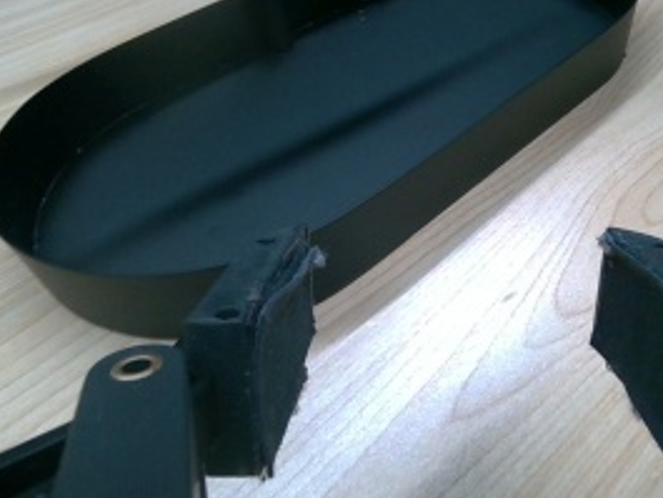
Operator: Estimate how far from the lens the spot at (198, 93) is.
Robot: 264 mm
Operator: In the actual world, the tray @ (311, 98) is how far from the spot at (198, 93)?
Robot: 55 mm
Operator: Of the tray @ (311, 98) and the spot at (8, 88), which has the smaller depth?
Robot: the tray @ (311, 98)
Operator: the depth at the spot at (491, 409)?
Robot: 140 mm
